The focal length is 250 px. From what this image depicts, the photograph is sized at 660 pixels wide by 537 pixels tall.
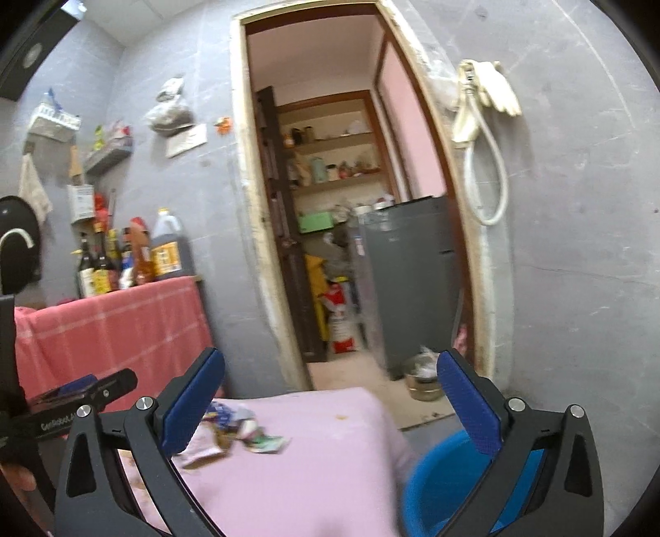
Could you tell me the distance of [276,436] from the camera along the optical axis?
0.28 m

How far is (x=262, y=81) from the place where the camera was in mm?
1717

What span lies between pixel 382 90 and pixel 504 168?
5.067 ft

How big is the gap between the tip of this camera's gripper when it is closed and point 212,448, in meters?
0.24

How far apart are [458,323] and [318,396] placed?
40.16 inches

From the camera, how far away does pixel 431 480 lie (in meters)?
0.25

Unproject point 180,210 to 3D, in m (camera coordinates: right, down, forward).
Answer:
(-0.512, -0.227, 0.762)

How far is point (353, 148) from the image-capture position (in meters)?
2.01

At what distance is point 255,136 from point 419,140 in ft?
3.45

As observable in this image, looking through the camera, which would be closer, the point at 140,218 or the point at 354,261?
the point at 140,218

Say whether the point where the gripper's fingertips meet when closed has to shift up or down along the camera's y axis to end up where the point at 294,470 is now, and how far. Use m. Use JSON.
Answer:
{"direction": "down", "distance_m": 0.169}

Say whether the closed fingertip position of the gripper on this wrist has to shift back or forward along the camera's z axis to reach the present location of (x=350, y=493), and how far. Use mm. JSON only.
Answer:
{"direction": "forward", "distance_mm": 40}

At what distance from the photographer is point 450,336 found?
1.16 metres

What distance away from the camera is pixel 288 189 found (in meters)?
1.58

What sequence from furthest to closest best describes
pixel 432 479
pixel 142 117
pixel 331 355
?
pixel 331 355
pixel 142 117
pixel 432 479

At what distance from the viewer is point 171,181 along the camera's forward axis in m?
0.75

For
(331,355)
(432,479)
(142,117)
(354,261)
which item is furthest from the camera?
(331,355)

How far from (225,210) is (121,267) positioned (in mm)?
455

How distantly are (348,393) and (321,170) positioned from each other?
1.93 m

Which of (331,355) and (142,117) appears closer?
(142,117)

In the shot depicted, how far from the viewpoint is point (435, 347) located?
116.4 centimetres

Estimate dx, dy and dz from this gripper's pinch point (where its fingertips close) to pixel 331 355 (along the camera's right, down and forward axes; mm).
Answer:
(27, 519, 1571)

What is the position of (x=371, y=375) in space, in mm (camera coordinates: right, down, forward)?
(248, 557, 1323)

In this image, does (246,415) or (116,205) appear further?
(116,205)

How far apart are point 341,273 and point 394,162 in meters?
0.99

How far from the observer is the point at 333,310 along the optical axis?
1.70 metres

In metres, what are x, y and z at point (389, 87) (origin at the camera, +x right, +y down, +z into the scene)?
(0.458, -1.390, 1.461)
